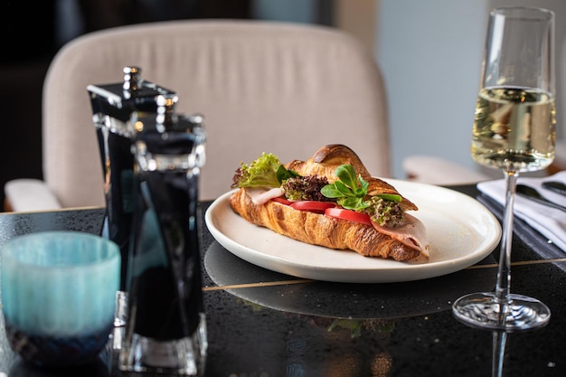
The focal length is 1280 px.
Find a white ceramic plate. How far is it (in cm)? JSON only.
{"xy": [321, 263], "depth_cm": 103.0}
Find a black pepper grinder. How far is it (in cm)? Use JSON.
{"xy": [122, 161], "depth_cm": 92.0}
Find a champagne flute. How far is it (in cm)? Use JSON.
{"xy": [512, 145], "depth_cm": 92.7}
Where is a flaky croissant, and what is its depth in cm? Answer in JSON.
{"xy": [330, 224], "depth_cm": 104.2}
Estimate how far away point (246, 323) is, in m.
0.93
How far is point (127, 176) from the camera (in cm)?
92.2
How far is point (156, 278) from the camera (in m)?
0.84
